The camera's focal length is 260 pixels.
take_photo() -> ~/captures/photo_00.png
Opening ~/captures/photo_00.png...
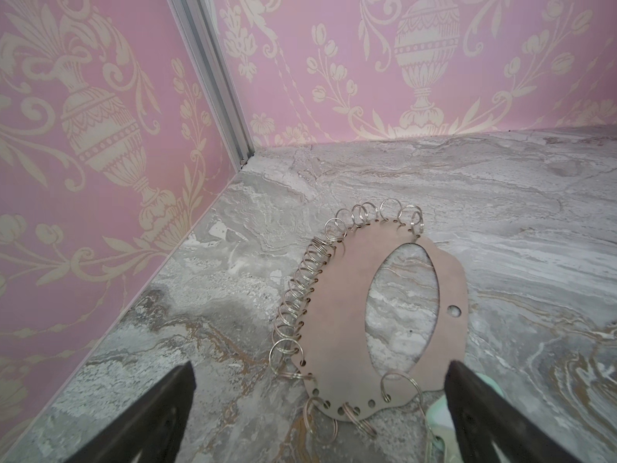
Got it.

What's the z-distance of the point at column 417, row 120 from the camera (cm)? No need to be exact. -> 40 cm.
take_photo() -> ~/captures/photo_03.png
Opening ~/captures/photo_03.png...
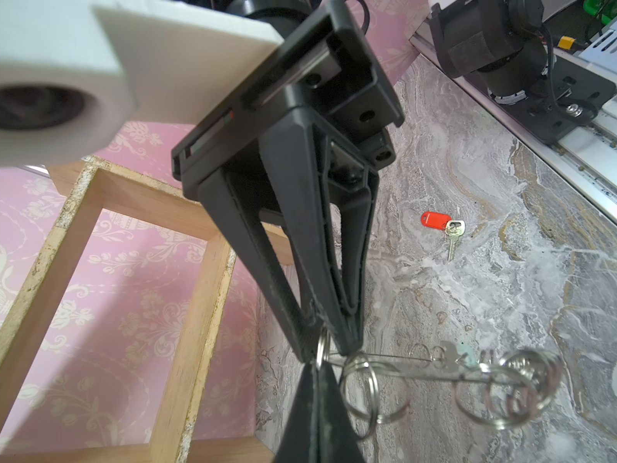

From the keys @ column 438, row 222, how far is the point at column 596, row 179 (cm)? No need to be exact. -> 16 cm.
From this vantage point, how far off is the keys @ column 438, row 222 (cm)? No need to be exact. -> 37 cm.
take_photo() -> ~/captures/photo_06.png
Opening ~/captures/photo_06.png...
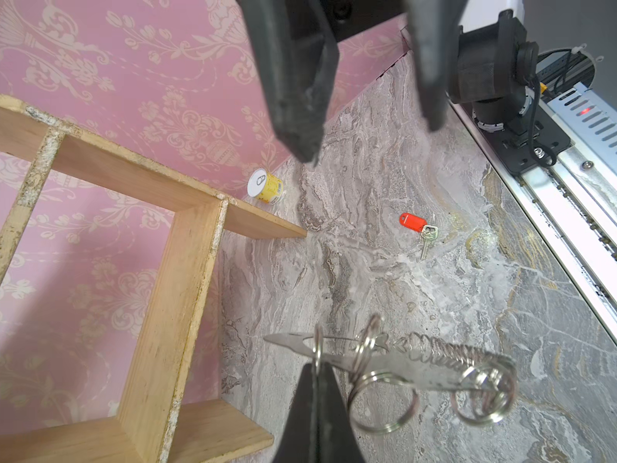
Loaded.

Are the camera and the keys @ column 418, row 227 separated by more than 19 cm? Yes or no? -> Yes.
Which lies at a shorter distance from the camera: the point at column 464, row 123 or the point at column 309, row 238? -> The point at column 464, row 123.
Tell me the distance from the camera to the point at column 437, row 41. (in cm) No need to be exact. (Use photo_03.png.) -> 28 cm.
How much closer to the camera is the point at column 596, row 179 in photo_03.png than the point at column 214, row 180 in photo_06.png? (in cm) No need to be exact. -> 58 cm.
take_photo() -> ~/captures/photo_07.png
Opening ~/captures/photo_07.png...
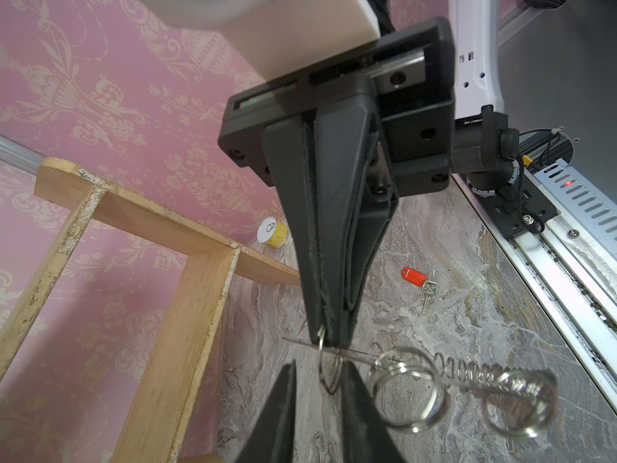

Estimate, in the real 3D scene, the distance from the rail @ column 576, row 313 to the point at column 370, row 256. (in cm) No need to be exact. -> 36 cm.
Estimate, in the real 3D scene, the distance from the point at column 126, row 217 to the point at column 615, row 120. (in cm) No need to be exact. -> 74 cm.
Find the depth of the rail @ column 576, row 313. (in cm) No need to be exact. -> 30 cm.
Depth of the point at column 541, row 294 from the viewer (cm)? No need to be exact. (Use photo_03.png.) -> 25 cm.
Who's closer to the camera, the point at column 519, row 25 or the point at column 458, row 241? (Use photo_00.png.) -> The point at column 458, row 241.
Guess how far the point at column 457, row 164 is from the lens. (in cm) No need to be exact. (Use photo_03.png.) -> 37 cm.
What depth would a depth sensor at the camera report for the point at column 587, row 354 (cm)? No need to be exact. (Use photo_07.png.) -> 28 cm.
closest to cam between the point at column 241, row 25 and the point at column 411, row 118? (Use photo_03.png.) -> The point at column 241, row 25.
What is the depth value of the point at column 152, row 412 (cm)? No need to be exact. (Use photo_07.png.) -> 45 cm.
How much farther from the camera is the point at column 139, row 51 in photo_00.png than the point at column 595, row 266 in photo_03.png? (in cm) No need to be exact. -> 10 cm.
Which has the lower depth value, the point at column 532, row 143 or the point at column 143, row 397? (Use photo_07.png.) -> The point at column 532, row 143.
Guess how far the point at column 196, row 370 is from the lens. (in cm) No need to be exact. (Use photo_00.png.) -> 20 cm.
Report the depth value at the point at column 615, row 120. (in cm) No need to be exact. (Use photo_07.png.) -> 34 cm.
